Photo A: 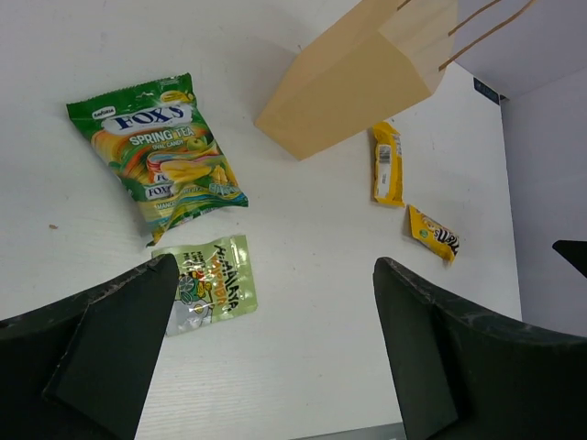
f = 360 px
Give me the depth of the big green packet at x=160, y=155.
14.0 inches
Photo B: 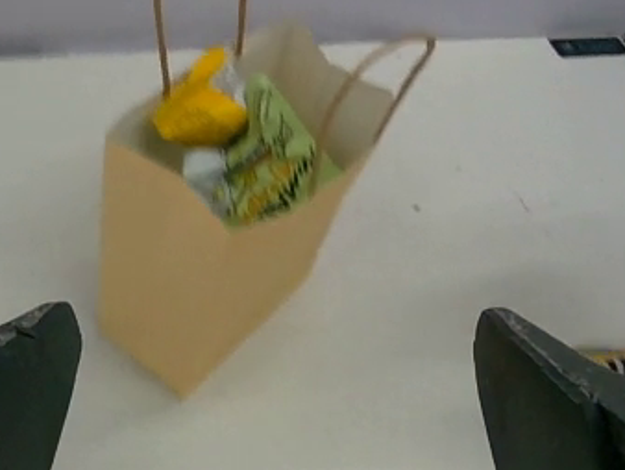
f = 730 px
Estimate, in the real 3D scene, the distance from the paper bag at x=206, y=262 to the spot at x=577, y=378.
10.9 inches
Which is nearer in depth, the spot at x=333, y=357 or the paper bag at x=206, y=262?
the paper bag at x=206, y=262
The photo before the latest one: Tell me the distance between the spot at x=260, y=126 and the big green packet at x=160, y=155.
5.9 inches
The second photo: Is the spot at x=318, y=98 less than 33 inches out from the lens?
yes
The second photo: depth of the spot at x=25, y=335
4.9 inches
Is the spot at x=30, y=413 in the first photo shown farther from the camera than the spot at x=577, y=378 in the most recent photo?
no
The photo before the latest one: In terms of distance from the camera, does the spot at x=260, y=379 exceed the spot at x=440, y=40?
yes
